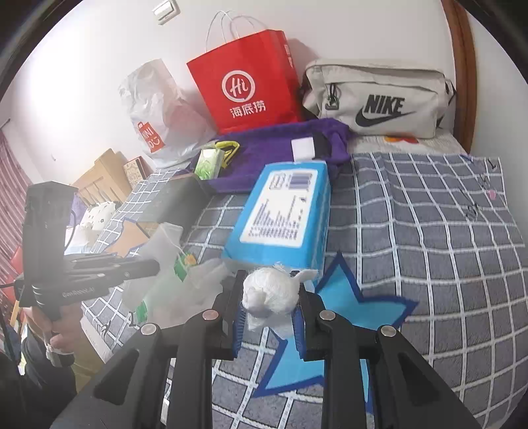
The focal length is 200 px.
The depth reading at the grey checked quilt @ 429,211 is 0.208 m.
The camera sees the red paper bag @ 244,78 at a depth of 0.375 m.
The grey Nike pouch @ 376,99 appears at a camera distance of 0.312 m.
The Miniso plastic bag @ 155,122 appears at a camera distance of 0.422 m.
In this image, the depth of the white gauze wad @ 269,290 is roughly 0.093 m.
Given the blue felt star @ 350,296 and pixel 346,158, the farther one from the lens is pixel 346,158.
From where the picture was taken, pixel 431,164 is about 0.269 m away.
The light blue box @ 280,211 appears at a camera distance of 0.211 m.
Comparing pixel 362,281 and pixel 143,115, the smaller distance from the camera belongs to pixel 362,281.
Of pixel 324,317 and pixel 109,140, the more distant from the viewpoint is pixel 109,140.
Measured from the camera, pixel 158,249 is 0.197 m away.
